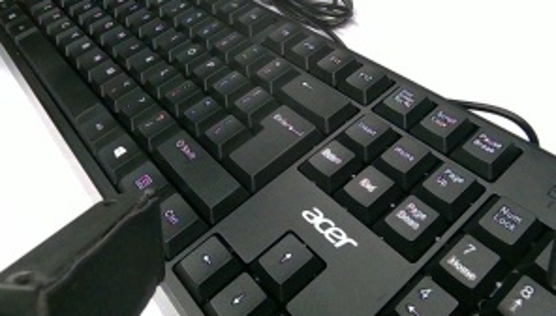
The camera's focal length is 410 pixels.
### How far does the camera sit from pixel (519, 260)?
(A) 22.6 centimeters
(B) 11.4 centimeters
B

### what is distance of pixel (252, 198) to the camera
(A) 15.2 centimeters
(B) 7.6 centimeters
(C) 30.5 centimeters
A

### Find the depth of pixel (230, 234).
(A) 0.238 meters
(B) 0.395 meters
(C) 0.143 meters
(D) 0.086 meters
C

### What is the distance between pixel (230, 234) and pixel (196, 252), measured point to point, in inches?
0.5 inches

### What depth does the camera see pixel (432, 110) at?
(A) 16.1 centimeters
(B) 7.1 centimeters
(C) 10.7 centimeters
A

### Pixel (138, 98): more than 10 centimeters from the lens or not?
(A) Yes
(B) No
A

